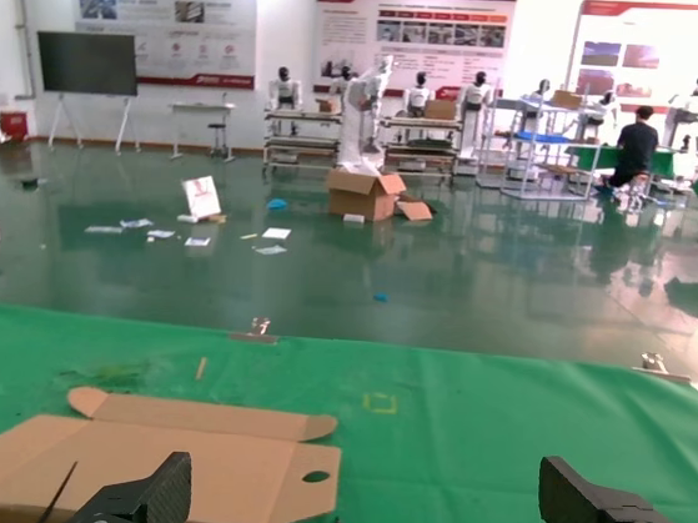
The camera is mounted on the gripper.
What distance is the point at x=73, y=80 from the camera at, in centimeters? Approx. 659.9 centimeters
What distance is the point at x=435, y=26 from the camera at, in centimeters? Approx. 678.9 centimeters
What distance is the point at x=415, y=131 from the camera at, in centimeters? Approx. 688.1 centimeters
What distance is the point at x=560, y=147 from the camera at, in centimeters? Approx. 646.8 centimeters
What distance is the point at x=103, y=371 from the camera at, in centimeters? Approx. 62.2 centimeters
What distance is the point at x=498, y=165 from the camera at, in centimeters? Approx. 700.7 centimeters
